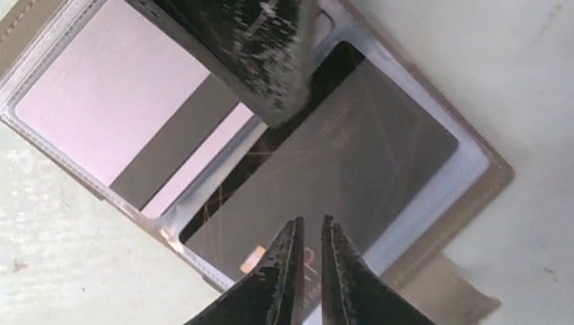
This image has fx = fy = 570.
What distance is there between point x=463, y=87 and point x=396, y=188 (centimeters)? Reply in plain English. roughly 4.3cm
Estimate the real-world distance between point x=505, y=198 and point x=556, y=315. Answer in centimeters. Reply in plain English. Around 5.7cm, point to point.
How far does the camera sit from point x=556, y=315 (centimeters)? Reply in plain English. Point x=556, y=315 sits about 22.1cm away.
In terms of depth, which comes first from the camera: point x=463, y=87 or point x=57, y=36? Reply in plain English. Point x=57, y=36 is nearer.
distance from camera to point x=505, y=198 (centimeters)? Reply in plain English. 20.7cm or so.
